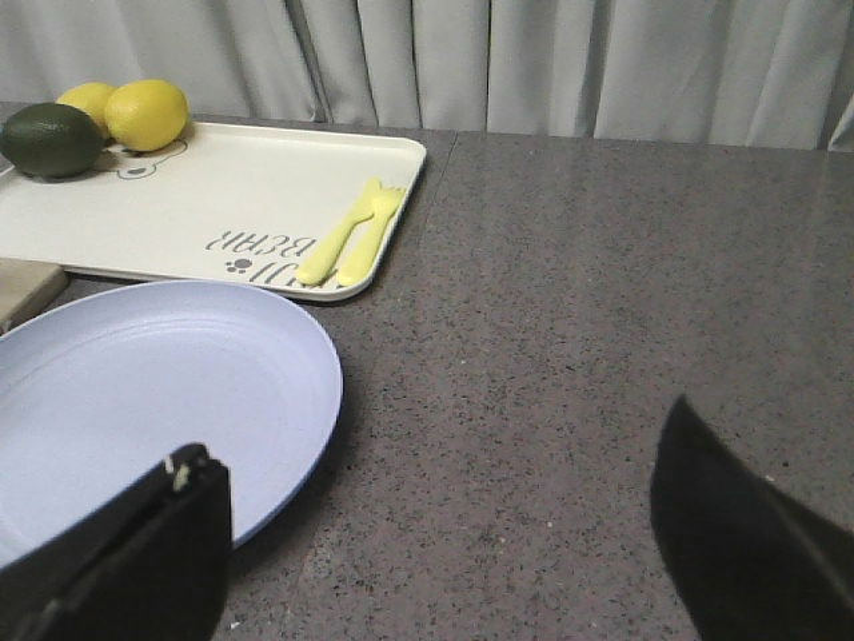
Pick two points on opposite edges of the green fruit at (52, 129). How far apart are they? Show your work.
True size ≈ 6.5 cm
Edges: (52, 103), (52, 176)
Size in the image = 176 - 103 = 73 px
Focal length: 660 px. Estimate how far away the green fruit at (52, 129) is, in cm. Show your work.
Distance = focal length × true size / size in the image = 660 × 6.5 / 73 = 58.8 cm
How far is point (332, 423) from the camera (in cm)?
34.0
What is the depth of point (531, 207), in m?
0.577
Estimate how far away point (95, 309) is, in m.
0.429
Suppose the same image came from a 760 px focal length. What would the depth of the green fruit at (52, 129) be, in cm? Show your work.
Distance = focal length × true size / size in the image = 760 × 6.5 / 73 = 67.7 cm
